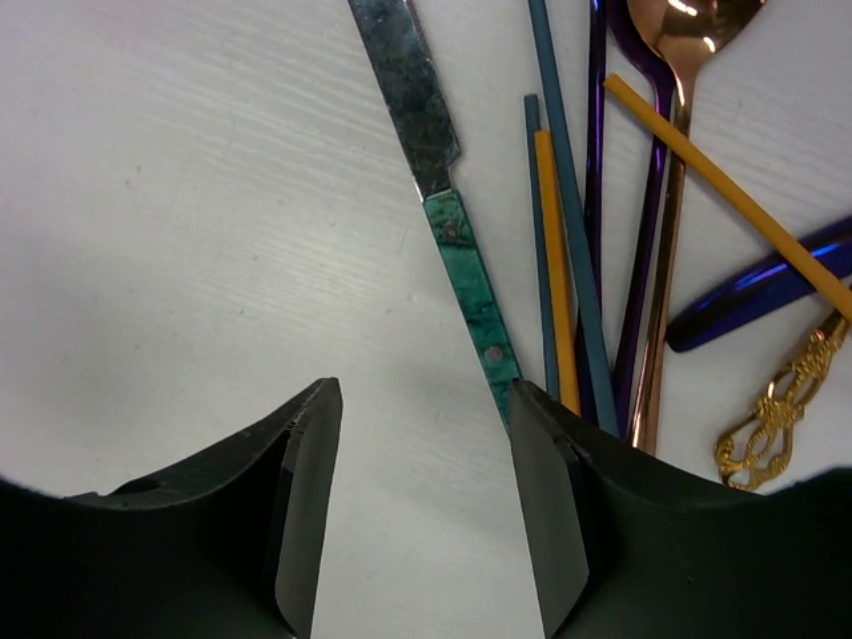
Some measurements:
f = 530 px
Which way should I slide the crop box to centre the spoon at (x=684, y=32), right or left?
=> right
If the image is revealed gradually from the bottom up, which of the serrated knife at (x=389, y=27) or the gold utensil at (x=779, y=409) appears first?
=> the gold utensil
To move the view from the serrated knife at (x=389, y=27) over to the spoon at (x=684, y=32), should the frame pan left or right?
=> right
